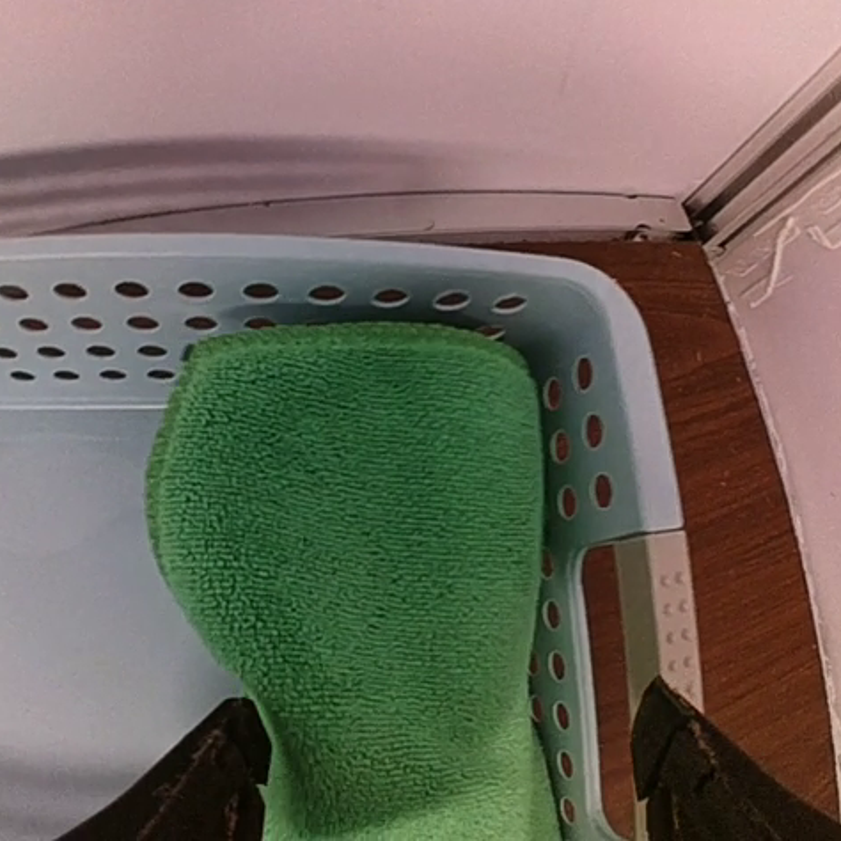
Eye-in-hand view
To be level with the basket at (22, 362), the gripper must still advance 0.070 m.
Measured at the fingertips, my distance to the green towel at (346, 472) is 0.055 m.
The vertical component of the basket's offset from the gripper axis, in the wrist image, is 0.044 m up.
